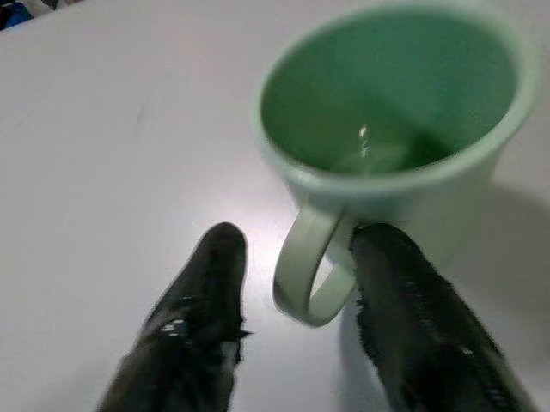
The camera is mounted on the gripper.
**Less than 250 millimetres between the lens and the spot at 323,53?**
Yep.

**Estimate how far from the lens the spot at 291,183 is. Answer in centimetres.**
9.9 centimetres.

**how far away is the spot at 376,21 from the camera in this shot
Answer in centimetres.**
11.9 centimetres, roughly.

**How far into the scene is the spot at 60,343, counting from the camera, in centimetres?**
Close to 19.7 centimetres.

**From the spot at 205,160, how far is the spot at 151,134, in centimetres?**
I get 6.4 centimetres.

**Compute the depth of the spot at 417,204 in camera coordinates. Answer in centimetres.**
It's roughly 9.5 centimetres from the lens.

